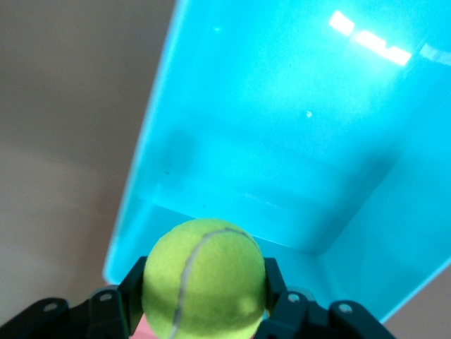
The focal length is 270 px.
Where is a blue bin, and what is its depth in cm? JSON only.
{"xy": [315, 102], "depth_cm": 20.4}
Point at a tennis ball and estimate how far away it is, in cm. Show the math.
Position in the image: (204, 279)
Endpoints: (143, 278), (265, 278)
Apparent span = 265 - 143 = 122 px
True span ≈ 5.8 cm
Depth = focal length * true span / apparent span = 270 * 5.8 / 122 = 12.8 cm
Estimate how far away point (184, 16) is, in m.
0.154
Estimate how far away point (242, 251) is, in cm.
13.3
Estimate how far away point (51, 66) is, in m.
0.201
